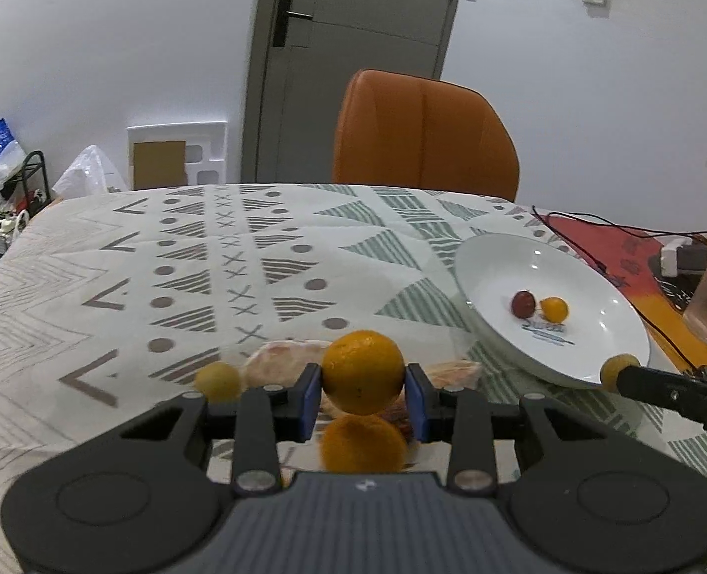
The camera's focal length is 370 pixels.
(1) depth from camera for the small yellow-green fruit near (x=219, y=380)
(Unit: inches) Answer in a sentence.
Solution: The small yellow-green fruit near (x=219, y=380) is at a depth of 7.7 in.
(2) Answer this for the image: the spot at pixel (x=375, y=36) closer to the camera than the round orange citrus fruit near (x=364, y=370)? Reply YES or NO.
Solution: NO
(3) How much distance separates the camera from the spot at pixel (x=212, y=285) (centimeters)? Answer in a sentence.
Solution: The spot at pixel (x=212, y=285) lies at roughly 28.0 cm from the camera.
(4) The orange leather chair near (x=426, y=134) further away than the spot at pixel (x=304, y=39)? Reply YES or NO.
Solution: NO
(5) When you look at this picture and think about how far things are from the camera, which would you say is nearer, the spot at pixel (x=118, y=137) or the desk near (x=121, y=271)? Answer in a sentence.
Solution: Between the spot at pixel (x=118, y=137) and the desk near (x=121, y=271), the one more in the foreground is the desk near (x=121, y=271).
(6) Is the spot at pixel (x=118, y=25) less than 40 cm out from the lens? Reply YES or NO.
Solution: NO
